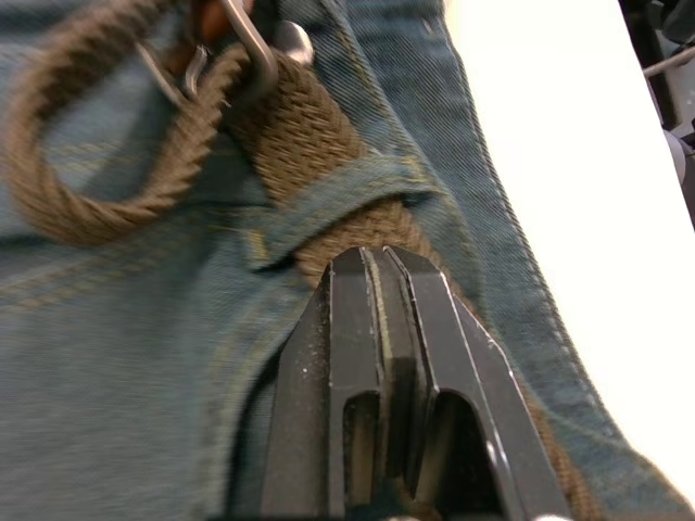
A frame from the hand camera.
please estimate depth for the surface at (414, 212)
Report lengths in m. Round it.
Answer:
0.11 m
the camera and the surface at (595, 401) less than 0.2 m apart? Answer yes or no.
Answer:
Yes
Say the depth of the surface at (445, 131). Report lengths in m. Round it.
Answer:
0.13 m
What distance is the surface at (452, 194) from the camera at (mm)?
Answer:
120 mm
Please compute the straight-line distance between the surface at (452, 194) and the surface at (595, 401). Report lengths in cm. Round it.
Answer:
6 cm
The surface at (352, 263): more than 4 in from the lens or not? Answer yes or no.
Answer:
No
